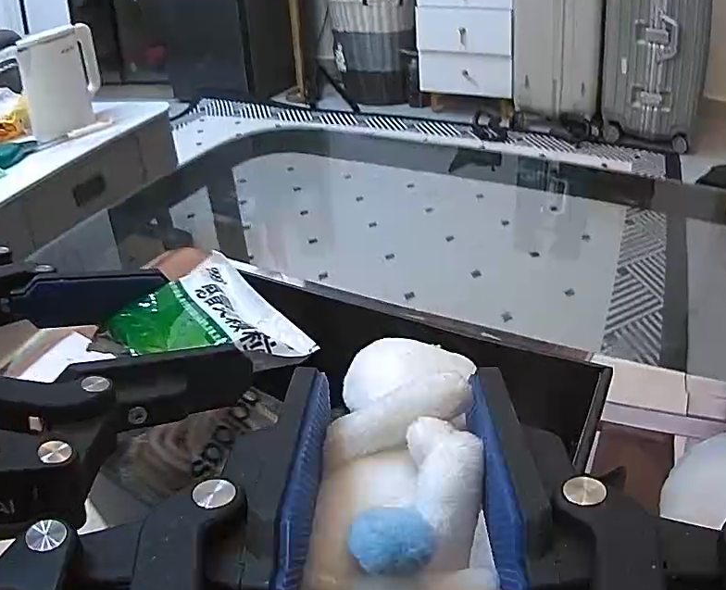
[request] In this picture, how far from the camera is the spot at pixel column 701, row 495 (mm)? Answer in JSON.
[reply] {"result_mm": 217}
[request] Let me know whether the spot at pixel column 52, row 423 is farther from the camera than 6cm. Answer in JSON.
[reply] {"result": true}
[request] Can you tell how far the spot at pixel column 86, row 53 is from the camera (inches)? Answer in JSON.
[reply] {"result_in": 42}
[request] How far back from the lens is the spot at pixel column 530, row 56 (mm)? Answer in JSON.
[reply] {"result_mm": 1709}
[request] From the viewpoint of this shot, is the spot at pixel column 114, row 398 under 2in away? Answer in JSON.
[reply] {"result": false}
